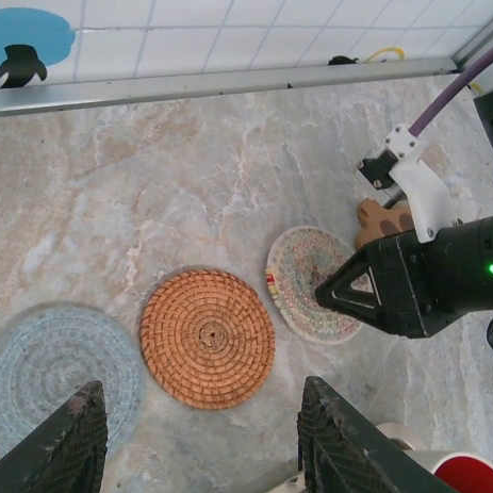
How far should the jaws open to grab the brown coaster at 207,332? Measure in cm.
=> 10.5 centimeters
Tell me the distance from the viewpoint to the brown coaster at 207,332. Measure in cm.
=> 31.8 centimeters
Estimate the camera's range to the speckled coaster at 63,346. Measure in cm.
=> 28.1 centimeters
